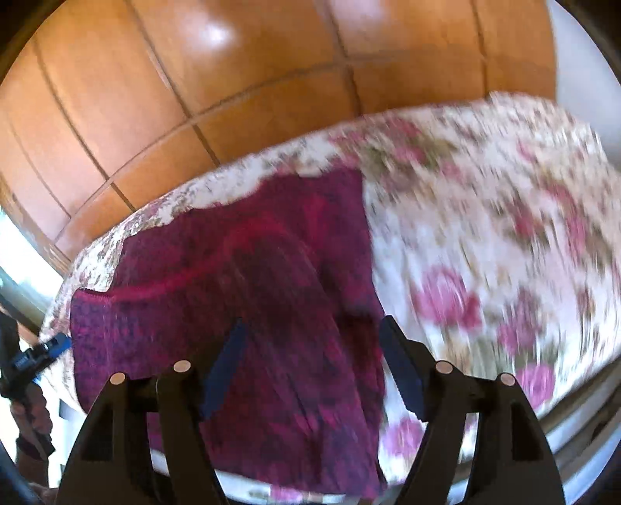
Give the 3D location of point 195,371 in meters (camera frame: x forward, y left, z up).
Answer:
(0.070, 0.040, -0.038)

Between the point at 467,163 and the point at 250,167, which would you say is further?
the point at 250,167

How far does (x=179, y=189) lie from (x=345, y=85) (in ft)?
1.615

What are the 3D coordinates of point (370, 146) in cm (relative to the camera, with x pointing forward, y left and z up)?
(37.6, -10.4, 20.0)

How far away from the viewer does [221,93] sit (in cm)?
43.8

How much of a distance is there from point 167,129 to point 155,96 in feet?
0.355

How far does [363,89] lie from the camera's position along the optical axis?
0.454 m

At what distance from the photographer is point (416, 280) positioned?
0.666ft

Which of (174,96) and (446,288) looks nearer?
(446,288)

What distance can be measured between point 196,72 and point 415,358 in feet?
2.107

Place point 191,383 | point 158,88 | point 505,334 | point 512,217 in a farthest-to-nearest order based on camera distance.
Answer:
point 158,88 > point 512,217 > point 505,334 > point 191,383

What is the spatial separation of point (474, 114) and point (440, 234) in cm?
39.2

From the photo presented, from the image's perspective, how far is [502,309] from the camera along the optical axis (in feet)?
0.523

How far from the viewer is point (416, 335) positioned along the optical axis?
0.175 meters

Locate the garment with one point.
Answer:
(252, 310)

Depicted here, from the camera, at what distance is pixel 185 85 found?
0.400m

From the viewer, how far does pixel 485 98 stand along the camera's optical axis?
0.419m

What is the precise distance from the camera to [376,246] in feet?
0.792
